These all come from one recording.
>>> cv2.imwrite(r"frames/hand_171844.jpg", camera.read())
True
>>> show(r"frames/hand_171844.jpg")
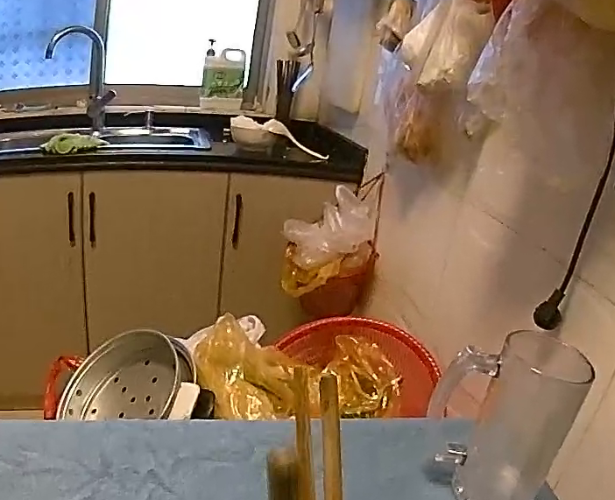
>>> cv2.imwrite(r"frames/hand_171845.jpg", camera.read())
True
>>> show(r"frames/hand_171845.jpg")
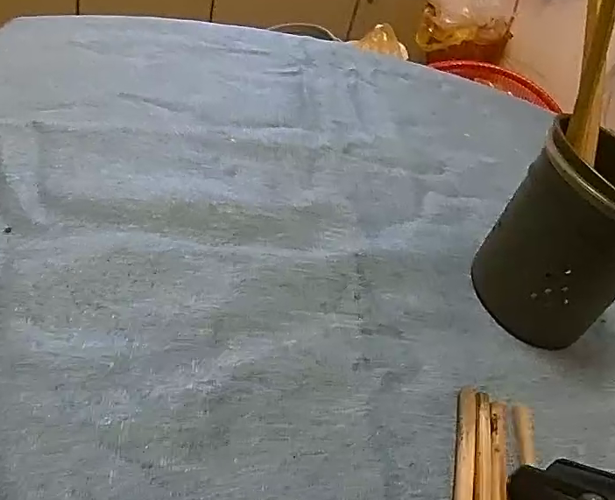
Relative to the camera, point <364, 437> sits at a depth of 19.7cm.
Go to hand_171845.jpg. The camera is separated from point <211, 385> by 19.9cm.
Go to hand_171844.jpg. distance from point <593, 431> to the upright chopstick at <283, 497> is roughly 58.3cm
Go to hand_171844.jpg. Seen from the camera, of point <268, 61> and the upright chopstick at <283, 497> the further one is point <268, 61>.
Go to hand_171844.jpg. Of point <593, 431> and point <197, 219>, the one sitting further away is point <197, 219>.
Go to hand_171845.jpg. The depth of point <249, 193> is 29.3cm.
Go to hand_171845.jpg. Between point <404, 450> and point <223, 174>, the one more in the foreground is point <404, 450>.
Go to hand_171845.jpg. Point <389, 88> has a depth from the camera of 45.3cm.
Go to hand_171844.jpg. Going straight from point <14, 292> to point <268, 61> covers 112.3cm.
